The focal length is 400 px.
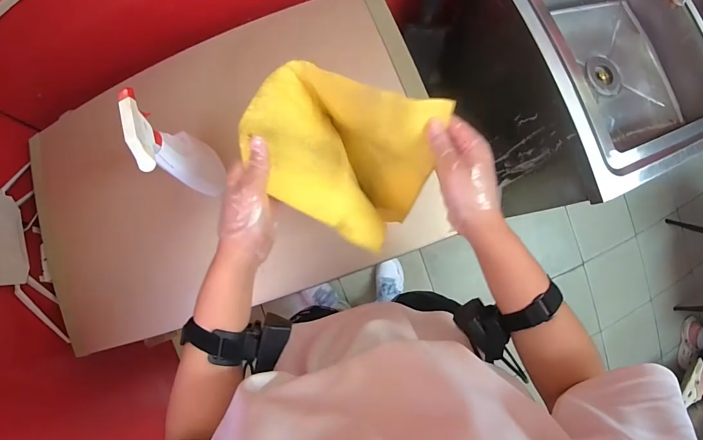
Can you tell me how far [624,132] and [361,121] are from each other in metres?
0.773

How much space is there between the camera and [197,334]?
345 mm

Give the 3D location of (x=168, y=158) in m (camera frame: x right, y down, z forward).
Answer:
(-0.220, -0.072, 0.436)

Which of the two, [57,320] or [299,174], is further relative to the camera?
[57,320]

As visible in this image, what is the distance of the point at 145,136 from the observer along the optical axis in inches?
15.14

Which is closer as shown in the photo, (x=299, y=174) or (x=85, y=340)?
(x=299, y=174)

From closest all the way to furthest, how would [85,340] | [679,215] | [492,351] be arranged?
[492,351], [85,340], [679,215]

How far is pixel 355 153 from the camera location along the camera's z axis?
0.445m

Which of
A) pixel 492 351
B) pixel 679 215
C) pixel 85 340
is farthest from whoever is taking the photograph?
pixel 679 215

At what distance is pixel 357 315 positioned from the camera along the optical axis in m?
0.513

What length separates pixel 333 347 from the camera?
1.469ft

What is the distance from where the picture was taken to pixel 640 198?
130.7 cm

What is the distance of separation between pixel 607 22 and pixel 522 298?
909mm

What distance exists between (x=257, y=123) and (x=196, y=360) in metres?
0.230

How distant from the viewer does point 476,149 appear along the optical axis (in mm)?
345

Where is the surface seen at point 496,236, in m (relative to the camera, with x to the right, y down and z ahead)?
(0.131, 0.016, 0.343)

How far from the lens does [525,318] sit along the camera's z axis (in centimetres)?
34.7

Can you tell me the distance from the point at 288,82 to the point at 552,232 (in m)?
1.281

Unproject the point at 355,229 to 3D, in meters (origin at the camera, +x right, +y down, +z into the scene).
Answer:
(0.004, 0.010, 0.416)

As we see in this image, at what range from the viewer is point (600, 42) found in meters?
0.805

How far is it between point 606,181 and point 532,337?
40.3 cm

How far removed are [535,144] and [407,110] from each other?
1.854ft
